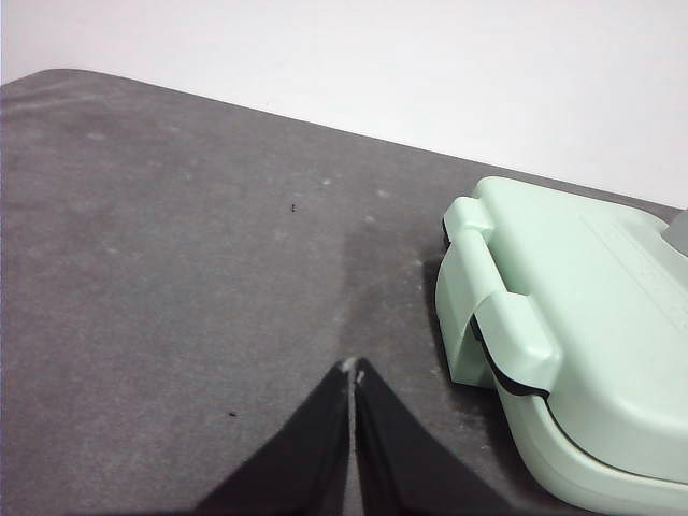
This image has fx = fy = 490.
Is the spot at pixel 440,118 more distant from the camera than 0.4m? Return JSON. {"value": true}
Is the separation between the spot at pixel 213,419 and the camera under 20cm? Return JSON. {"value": false}
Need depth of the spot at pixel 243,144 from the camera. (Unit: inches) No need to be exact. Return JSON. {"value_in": 22}
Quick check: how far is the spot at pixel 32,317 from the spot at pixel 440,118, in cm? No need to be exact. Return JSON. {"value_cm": 57}
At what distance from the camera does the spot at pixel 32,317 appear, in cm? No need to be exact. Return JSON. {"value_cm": 28}
